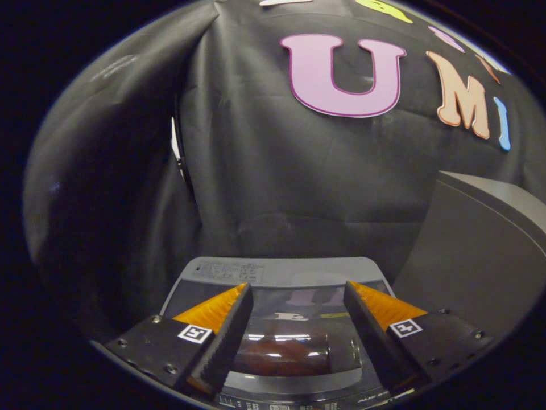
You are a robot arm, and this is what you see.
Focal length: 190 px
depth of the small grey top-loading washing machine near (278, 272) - 0.296 m
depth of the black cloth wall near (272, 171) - 0.319 m
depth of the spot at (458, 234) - 0.138 m
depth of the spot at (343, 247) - 0.366 m
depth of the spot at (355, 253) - 0.367 m
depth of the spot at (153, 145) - 0.277 m
